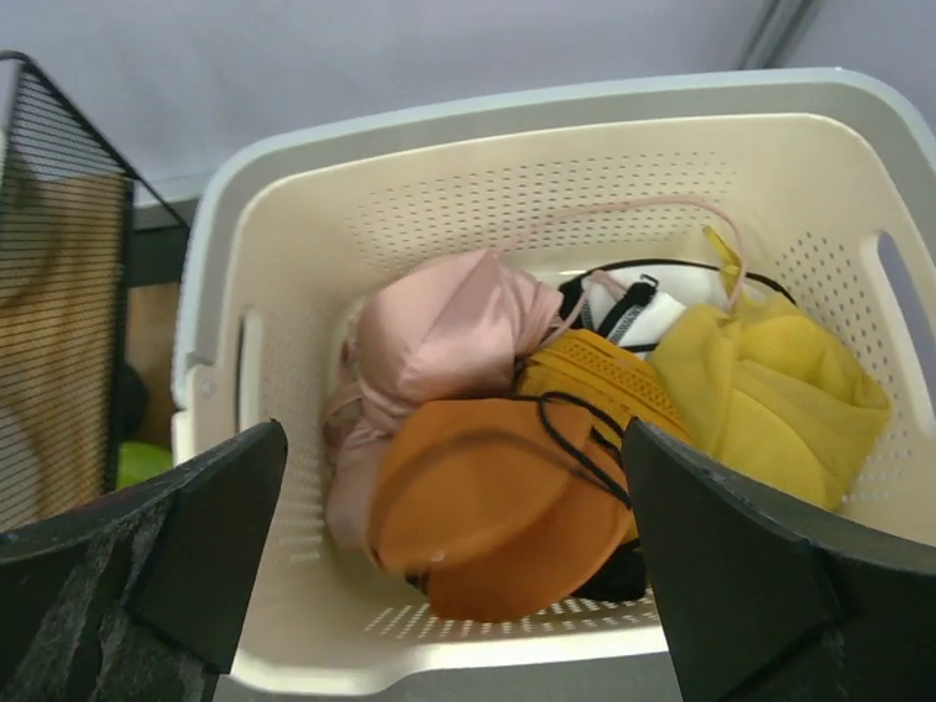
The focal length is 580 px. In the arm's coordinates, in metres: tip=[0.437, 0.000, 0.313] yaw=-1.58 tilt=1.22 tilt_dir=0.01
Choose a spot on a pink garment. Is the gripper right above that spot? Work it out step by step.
Pink garment: pixel (443, 332)
Going straight down, the gripper lands at: (479, 503)
Offset right in the image ≈ -0.021 m
Offset up in the image ≈ 0.103 m
Image right, in the arm's axes = (cos(yaw), sin(yaw)) = (cos(-1.58), sin(-1.58)) = (-0.009, -1.000)
Image up, in the arm's axes = (-sin(yaw), cos(yaw)) = (1.000, -0.009)
Move = offset right × image right + offset up × image up = -0.021 × (-0.009, -1.000) + 0.103 × (1.000, -0.009) = (0.103, 0.020) m
Target = tip + move = (0.437, 0.000) + (0.103, 0.020) = (0.540, 0.020) m
Length of the move = √(0.103² + 0.020²) = 0.105 m
Lined up (within 0.02 m)? 0.105 ≥ 0.02, so no
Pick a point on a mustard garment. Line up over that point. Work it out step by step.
Mustard garment: pixel (771, 395)
Going straight down, the gripper lands at: (479, 503)
Offset right in the image ≈ 0.186 m
Offset up in the image ≈ 0.069 m
Image right, in the arm's axes = (cos(yaw), sin(yaw)) = (cos(-1.58), sin(-1.58)) = (-0.009, -1.000)
Image up, in the arm's axes = (-sin(yaw), cos(yaw)) = (1.000, -0.009)
Move = offset right × image right + offset up × image up = 0.186 × (-0.009, -1.000) + 0.069 × (1.000, -0.009) = (0.067, -0.187) m
Target = tip + move = (0.437, 0.000) + (0.067, -0.187) = (0.504, -0.187) m
Length of the move = √(0.067² + (-0.187)²) = 0.199 m
Lined up before the move (within 0.02 m)? 0.199 ≥ 0.02, so no
